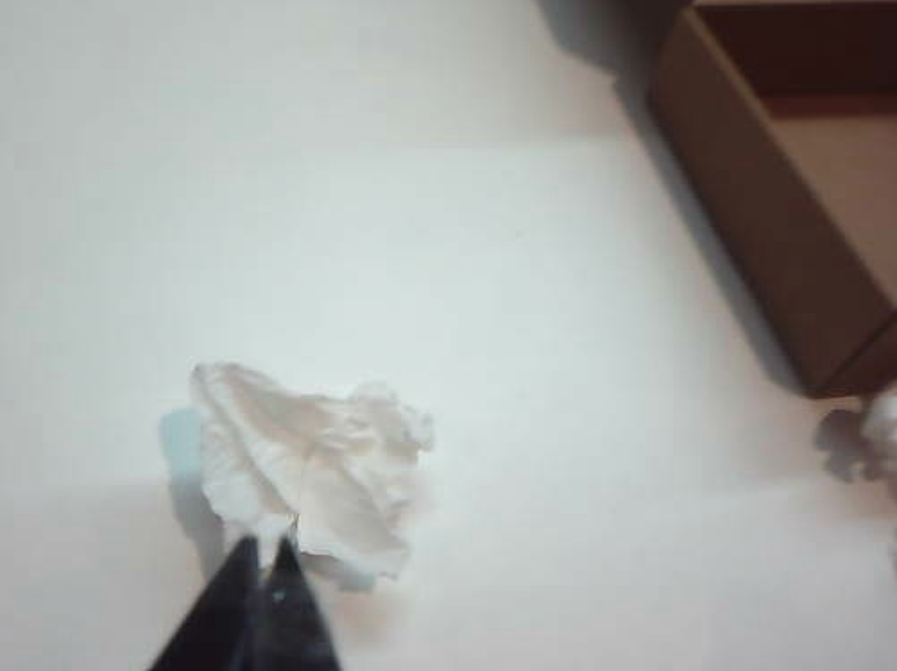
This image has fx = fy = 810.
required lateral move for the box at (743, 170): Right
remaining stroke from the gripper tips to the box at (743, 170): 271 millimetres
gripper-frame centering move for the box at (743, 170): Right: 184 millimetres, down: 69 millimetres
